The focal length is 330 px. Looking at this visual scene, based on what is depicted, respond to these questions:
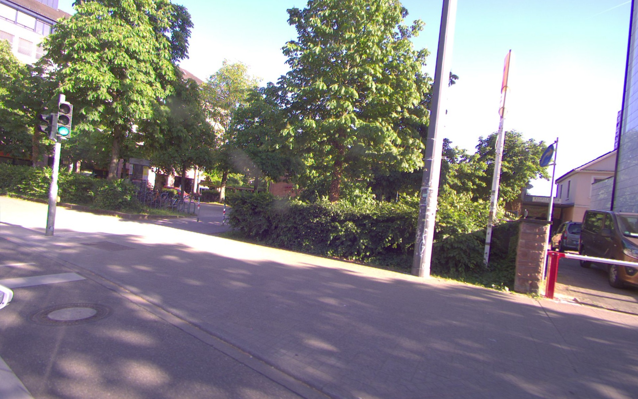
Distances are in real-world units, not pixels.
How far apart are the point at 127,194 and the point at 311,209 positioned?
9652mm

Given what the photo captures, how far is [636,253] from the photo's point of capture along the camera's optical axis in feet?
26.5

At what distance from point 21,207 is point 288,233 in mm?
12227

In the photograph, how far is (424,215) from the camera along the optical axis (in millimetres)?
7849

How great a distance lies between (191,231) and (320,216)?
5.10 meters

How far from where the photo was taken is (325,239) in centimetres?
971

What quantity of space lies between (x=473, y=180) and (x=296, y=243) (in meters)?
26.1

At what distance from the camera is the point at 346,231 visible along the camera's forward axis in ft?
30.7

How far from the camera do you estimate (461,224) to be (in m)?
8.27

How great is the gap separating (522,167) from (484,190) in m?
3.76

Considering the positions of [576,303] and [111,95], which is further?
[111,95]

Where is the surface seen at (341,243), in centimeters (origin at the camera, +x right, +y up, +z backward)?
(62, -99, -969)

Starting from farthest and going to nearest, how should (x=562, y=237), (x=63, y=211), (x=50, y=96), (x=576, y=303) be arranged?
(x=562, y=237), (x=50, y=96), (x=63, y=211), (x=576, y=303)

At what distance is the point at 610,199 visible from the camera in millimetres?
19131

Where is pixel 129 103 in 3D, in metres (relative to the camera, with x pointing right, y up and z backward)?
(-8.33, 4.38, -14.31)

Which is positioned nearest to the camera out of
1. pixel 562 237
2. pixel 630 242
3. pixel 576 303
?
pixel 576 303

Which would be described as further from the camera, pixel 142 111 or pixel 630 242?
pixel 142 111

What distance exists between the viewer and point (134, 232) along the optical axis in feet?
34.1

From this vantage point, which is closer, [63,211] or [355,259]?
[355,259]

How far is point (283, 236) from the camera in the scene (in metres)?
10.2

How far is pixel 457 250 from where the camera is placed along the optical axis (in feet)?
27.0

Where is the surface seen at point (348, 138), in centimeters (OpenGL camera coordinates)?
(88, 210, -1031)

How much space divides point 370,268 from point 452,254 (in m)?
2.07
